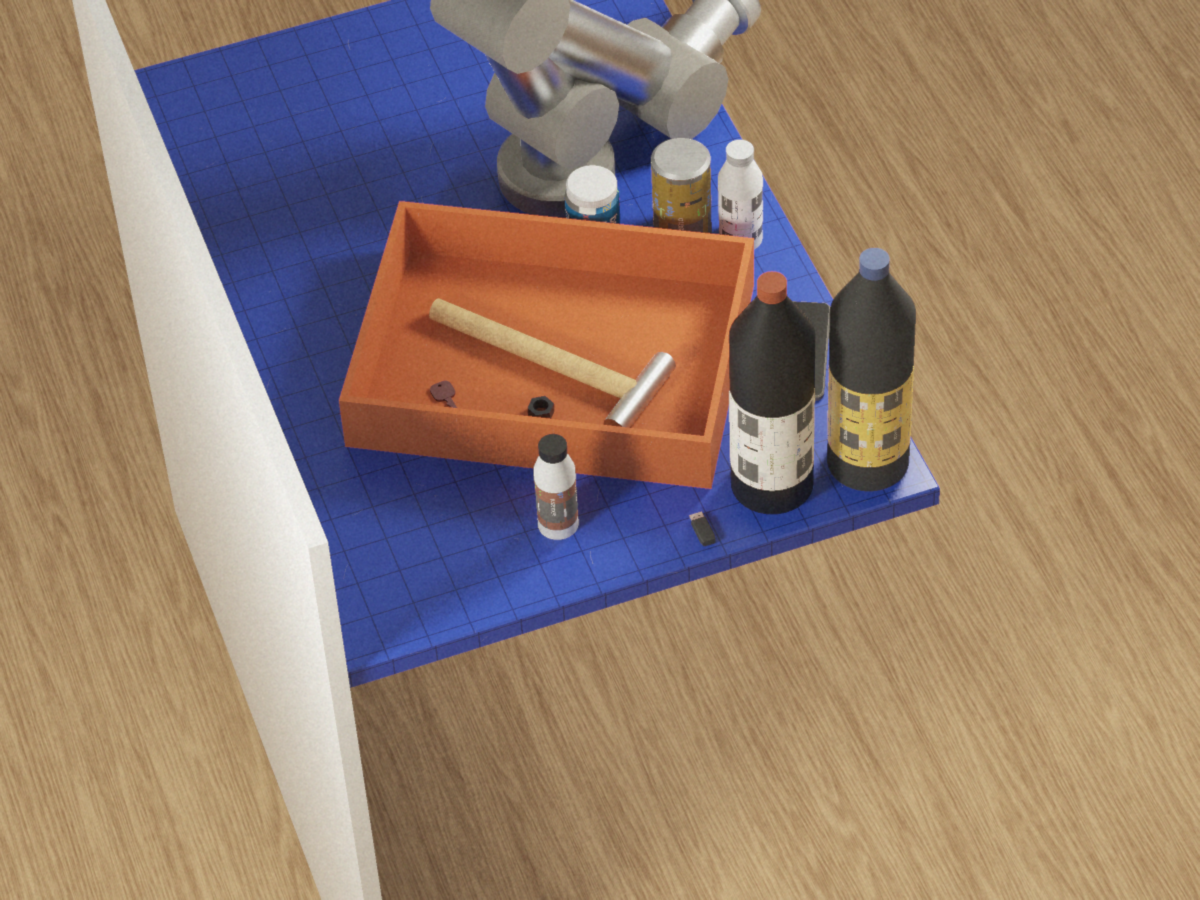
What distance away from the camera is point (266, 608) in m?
4.01

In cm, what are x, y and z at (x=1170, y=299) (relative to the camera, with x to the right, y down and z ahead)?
(80.9, -21.3, 501.6)

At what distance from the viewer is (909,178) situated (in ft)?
17.03

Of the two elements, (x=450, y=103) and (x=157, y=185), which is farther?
(x=450, y=103)

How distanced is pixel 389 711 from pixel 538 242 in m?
0.89

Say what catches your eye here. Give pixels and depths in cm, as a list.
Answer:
- bottle (555, 488): 366.0 cm
- hammer (565, 361): 385.1 cm

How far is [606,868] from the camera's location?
442.5 cm

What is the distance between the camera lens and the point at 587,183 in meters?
3.93

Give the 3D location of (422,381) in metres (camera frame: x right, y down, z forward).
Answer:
(-0.194, -0.075, 3.872)

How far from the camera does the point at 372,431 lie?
12.437ft

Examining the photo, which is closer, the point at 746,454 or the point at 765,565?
the point at 746,454

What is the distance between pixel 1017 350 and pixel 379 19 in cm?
116.8

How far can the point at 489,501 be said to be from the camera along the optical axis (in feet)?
12.34

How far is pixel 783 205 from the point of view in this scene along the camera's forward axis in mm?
5166

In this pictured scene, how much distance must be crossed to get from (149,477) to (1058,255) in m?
1.33

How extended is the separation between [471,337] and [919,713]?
3.191ft

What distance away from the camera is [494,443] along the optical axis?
12.365 feet
